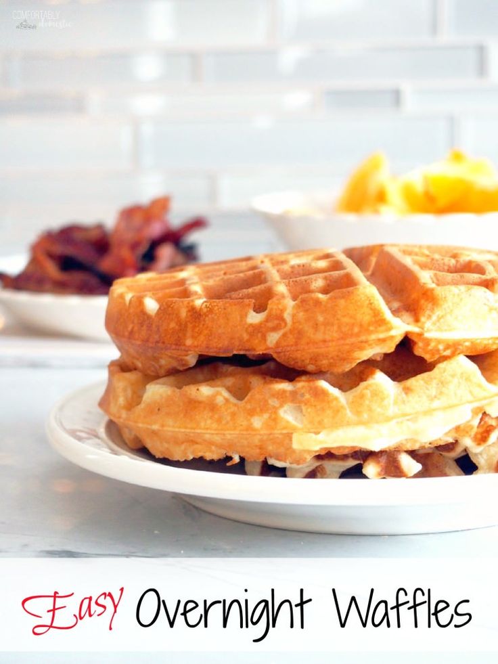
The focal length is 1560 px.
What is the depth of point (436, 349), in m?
0.553
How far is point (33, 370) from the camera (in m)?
0.752
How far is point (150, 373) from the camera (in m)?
0.583
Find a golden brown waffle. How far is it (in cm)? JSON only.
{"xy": [254, 313], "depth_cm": 55.9}
